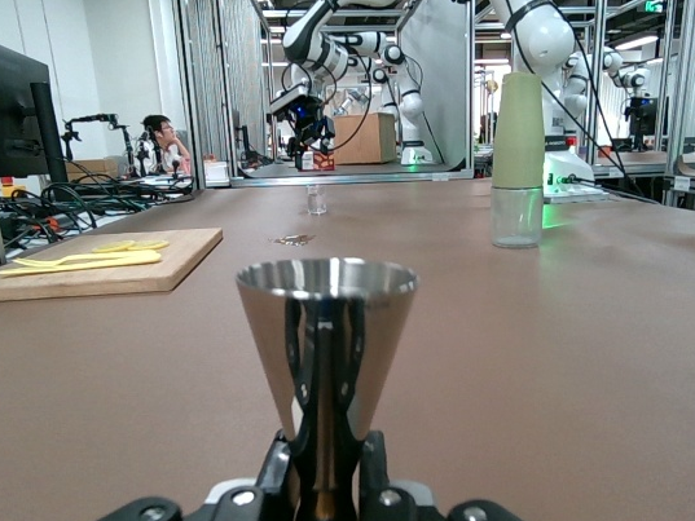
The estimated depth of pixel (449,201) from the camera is 1.249 m.
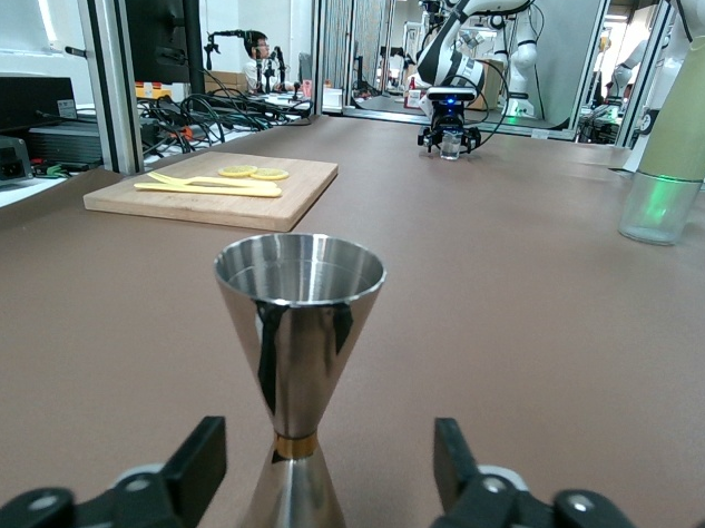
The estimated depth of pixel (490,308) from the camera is 0.352 m.
